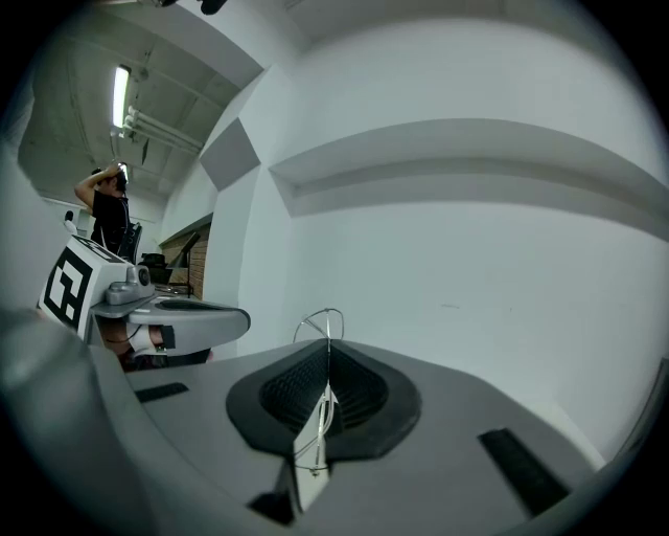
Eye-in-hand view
Query: What is the distance between the camera and pixel (226, 302)? Answer in a sentence.
Result: It's 49.8 cm away.
Query: what is distance of pixel (335, 203) to the camera
Tell me briefly.
Result: Looks like 54.5 cm.
Query: What is the distance between the camera and pixel (206, 211)? Tell me briefly.
Result: Close to 90.0 cm.
